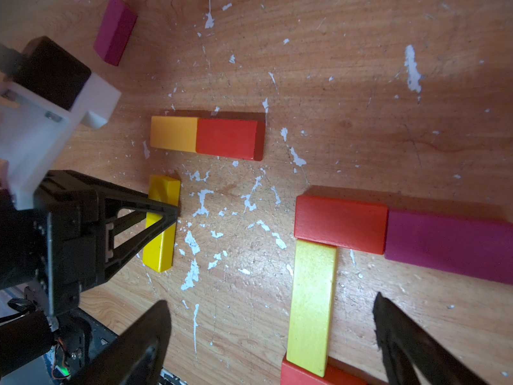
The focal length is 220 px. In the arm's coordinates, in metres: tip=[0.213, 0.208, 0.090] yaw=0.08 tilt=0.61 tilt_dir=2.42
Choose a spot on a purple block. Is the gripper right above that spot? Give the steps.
Purple block: pixel (450, 247)
Going straight down, the gripper lands at: (313, 262)
Gap right in the image: about 0.076 m
Gap up in the image: about 0.020 m
Image right, in the arm's axes = (cos(yaw), sin(yaw)) = (cos(0.08), sin(0.08)) = (0.997, 0.080)
Image up, in the arm's axes = (-sin(yaw), cos(yaw)) = (-0.080, 0.997)
Move = gap right * image right + gap up * image up = 0.076 * (0.997, 0.080) + 0.020 * (-0.080, 0.997) = (0.074, 0.026) m
Target = tip + move = (0.213, 0.208) + (0.074, 0.026) = (0.287, 0.234) m
Length of the move = sqrt(0.074^2 + 0.026^2) = 0.078 m
Lined up (within 0.02 m)? 0.078 >= 0.02, so no
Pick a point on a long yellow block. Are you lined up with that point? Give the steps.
Long yellow block: pixel (311, 306)
Going straight down, the gripper lands at: (313, 262)
Gap right in the image: about -0.001 m
Gap up in the image: about -0.031 m
Image right, in the arm's axes = (cos(yaw), sin(yaw)) = (cos(0.08), sin(0.08)) = (0.997, 0.080)
Image up, in the arm's axes = (-sin(yaw), cos(yaw)) = (-0.080, 0.997)
Move = gap right * image right + gap up * image up = -0.001 * (0.997, 0.080) + (-0.031) * (-0.080, 0.997) = (0.001, -0.031) m
Target = tip + move = (0.213, 0.208) + (0.001, -0.031) = (0.214, 0.177) m
Length of the move = sqrt(0.001^2 + (-0.031)^2) = 0.031 m
Lined up (within 0.02 m)? 0.031 >= 0.02, so no
